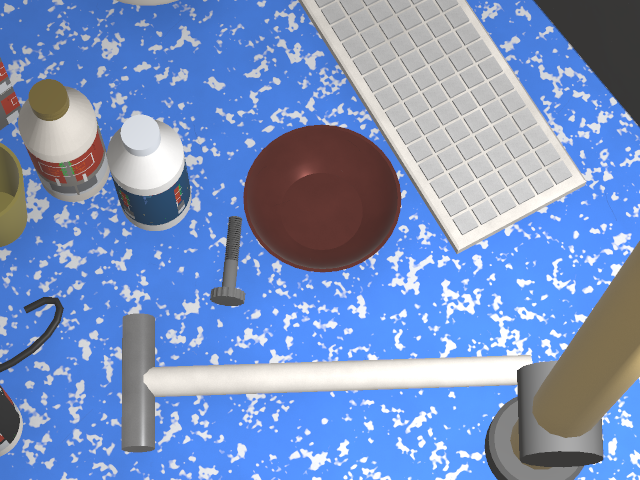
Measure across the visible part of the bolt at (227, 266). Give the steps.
Real span ≈ 6.6 cm
Endpoints: (227, 229), (227, 305)
Span in pixels = 305 − 229 = 76 px
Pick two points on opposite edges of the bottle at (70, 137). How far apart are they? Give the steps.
Real span ≈ 6.0 cm
Endpoints: (28, 151), (99, 128)
Span in pixels = √((99 − 28)² + (151 − 128)²) = 75 px
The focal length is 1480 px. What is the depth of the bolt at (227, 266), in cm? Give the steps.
Distance from the camera = focal length × real span ÷ span in pixels = 1480 × 6.6 ÷ 76 = 128.5 cm
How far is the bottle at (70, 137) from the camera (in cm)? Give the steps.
Distance from the camera = focal length × real span ÷ span in pixels = 1480 × 6.0 ÷ 75 = 118.4 cm
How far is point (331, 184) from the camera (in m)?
1.282
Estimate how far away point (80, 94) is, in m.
1.192
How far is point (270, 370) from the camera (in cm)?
120.4
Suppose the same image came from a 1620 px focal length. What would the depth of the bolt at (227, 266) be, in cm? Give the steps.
Distance from the camera = focal length × real span ÷ span in pixels = 1620 × 6.6 ÷ 76 = 140.7 cm
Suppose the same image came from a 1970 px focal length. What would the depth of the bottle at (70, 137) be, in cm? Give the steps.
Distance from the camera = focal length × real span ÷ span in pixels = 1970 × 6.0 ÷ 75 = 157.6 cm
